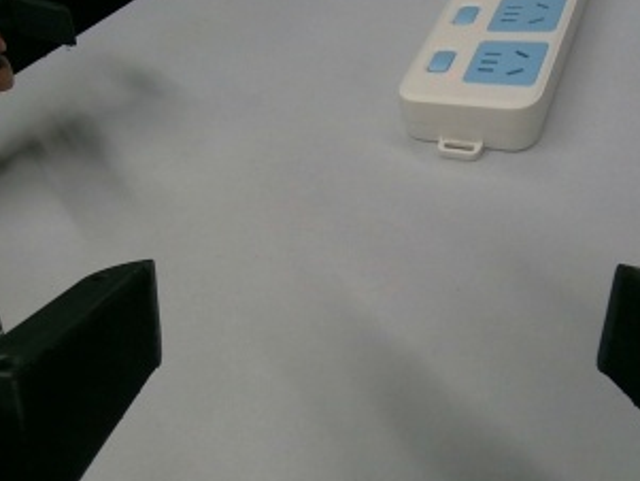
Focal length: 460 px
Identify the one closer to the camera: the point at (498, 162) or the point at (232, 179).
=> the point at (498, 162)
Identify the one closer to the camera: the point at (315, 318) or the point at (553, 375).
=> the point at (553, 375)
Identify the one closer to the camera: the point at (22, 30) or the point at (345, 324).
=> the point at (345, 324)
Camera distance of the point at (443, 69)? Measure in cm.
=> 24 centimeters
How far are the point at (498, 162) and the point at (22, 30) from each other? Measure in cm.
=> 32 centimeters
